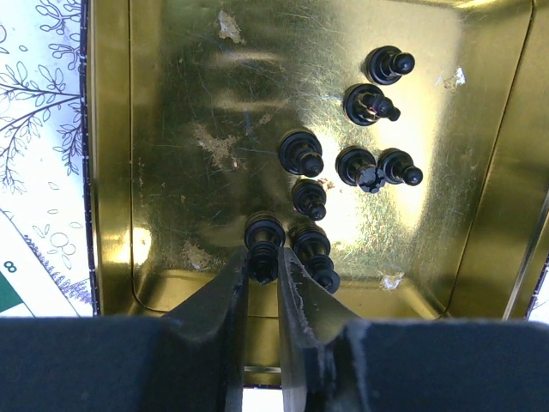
Along the camera's viewing axis, point (x=156, y=39) is 0.151 metres out.
Along the camera's viewing axis, point (x=198, y=310) is 0.083 metres out.
Along the camera's viewing axis, the gold tin @ (x=157, y=129) is 0.162 metres out.
Along the camera's viewing axis, point (x=297, y=221) is 0.182 metres out.
Along the camera's viewing axis, point (x=205, y=232) is 0.179 metres out.
Along the camera's viewing axis, point (x=453, y=250) is 0.194 metres out.
